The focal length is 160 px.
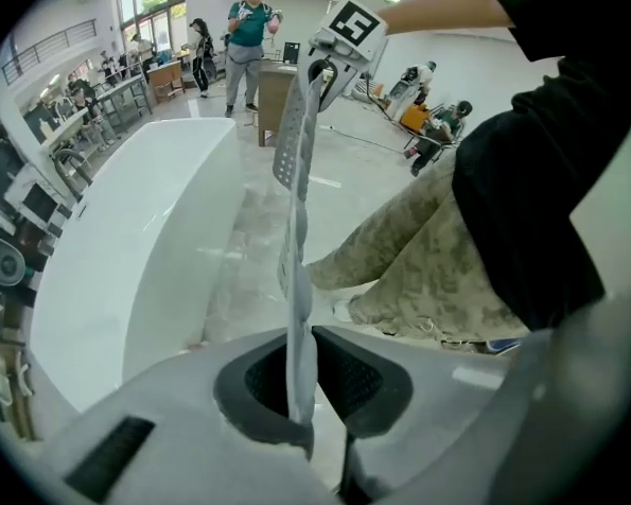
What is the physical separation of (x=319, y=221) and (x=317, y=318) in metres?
0.702

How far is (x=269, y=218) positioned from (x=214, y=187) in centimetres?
48.4

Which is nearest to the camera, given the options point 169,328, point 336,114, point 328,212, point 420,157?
point 169,328

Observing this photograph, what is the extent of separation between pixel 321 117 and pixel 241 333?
2.899 meters

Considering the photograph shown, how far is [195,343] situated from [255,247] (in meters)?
0.670

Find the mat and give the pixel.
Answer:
(295, 245)

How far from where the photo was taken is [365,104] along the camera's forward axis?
289.1cm

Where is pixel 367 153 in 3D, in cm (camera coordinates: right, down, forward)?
(67.8, -127.3, 181.7)

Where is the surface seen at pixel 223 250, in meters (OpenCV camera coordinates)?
(-0.593, -0.008, 0.942)

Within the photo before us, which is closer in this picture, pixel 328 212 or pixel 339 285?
pixel 339 285

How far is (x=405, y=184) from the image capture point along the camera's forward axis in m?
1.739

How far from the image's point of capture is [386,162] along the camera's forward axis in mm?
1830

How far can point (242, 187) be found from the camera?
1.043 meters

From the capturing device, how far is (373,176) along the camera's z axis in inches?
63.87

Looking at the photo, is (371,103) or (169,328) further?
(371,103)

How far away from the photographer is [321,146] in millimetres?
1651

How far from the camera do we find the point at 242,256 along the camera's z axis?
3.180 ft

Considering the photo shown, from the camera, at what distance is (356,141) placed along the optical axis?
1.888 meters
